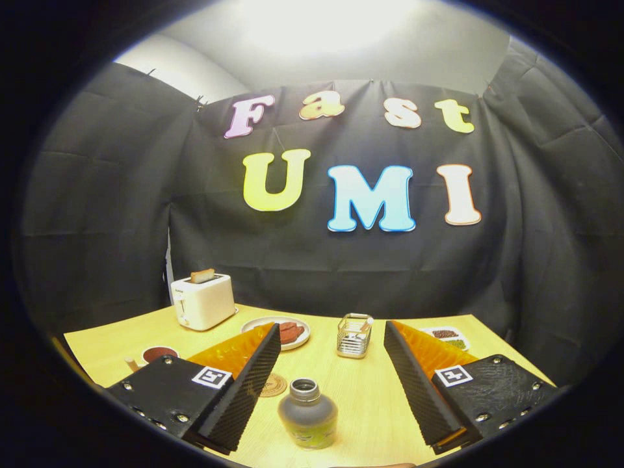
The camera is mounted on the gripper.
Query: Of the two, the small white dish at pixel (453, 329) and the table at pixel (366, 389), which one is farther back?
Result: The small white dish
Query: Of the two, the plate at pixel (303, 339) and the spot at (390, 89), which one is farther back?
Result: The spot at (390, 89)
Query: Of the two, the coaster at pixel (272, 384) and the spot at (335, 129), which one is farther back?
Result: The spot at (335, 129)
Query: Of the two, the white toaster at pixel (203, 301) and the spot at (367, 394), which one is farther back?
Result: The white toaster at pixel (203, 301)
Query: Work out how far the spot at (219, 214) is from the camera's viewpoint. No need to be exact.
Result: Roughly 94 centimeters
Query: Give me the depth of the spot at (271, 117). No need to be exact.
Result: Roughly 93 centimeters
